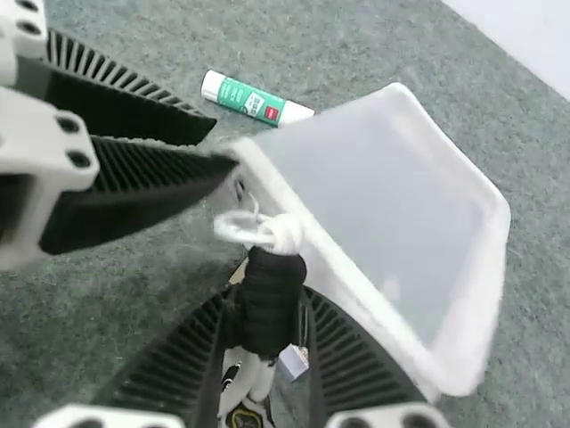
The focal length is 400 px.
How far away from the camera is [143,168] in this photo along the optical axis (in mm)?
129

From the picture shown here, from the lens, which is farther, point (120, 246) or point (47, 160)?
point (120, 246)

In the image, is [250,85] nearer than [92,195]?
No

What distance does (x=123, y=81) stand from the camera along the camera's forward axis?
163 millimetres

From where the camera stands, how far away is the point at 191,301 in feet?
0.773

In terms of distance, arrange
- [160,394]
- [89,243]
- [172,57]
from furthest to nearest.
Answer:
1. [172,57]
2. [89,243]
3. [160,394]

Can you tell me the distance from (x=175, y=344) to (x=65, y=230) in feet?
0.146

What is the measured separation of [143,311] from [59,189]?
0.143m

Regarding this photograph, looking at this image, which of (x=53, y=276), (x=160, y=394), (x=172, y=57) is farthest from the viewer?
(x=172, y=57)

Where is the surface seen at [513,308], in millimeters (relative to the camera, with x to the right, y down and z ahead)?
(165, 71, 303)

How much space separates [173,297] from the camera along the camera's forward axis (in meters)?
0.235

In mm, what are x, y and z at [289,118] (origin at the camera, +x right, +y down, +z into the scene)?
(-4, -75, 312)

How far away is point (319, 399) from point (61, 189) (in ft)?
0.263

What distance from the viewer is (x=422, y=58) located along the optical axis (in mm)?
424

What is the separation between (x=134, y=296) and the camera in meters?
0.231

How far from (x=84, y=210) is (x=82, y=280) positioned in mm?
142

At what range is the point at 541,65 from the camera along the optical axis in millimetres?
455

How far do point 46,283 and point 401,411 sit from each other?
0.218 metres

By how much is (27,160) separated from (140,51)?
0.883ft

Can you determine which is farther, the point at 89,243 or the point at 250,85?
the point at 250,85

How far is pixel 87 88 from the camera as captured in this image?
151 mm

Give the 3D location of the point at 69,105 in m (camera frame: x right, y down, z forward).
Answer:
(-0.085, -0.041, 0.153)

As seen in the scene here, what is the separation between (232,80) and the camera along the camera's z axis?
0.311 metres
